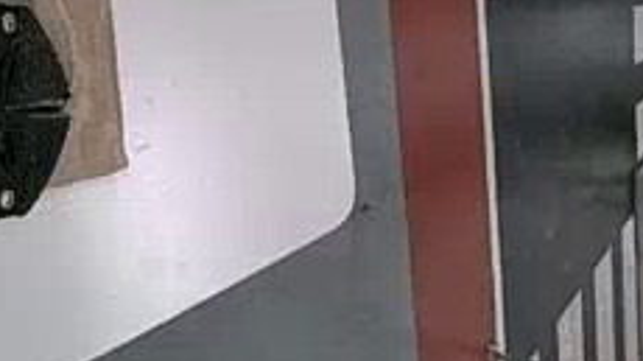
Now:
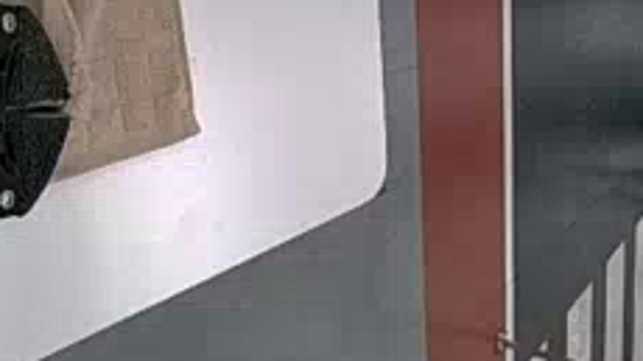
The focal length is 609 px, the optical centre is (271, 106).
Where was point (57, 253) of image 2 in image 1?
[13, 299]
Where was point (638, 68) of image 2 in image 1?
[615, 75]
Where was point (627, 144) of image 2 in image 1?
[609, 150]
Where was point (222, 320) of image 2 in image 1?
[208, 347]
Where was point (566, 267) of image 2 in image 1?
[554, 276]
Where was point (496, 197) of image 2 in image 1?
[480, 209]
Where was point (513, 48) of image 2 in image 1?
[490, 61]
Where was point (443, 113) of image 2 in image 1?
[423, 128]
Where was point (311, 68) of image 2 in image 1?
[272, 99]
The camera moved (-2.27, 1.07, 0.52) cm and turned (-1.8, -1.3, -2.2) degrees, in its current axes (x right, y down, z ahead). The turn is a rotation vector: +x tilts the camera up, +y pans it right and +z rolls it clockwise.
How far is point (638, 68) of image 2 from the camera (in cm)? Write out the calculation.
Match in image 1: (615, 75)
Lens distortion: small
Corrected for the turn = (615, 75) rotated by (1.8, 1.3, 2.2) degrees = (635, 69)
Disparity in x = 635 - 638 = -3 px, too small to triangulate
Estimated depth: about 510.2 cm
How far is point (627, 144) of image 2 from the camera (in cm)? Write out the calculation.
Match in image 1: (609, 150)
Lens distortion: small
Corrected for the turn = (609, 150) rotated by (1.8, 1.3, 2.2) degrees = (625, 145)
Disparity in x = 625 - 627 = -2 px, too small to triangulate
Estimated depth: about 488.4 cm
